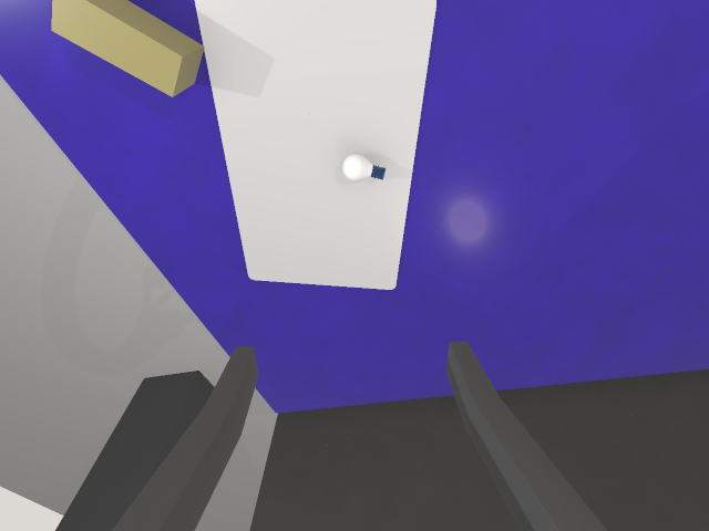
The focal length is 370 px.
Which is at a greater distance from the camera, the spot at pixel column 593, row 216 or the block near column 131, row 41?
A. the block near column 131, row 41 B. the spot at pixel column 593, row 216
B

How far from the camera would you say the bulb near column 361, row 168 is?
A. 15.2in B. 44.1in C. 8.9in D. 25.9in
A

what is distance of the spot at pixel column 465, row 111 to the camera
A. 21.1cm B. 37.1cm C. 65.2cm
B

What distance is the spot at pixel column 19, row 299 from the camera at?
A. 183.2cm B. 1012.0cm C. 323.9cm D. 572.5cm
A

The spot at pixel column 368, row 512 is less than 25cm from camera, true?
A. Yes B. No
B

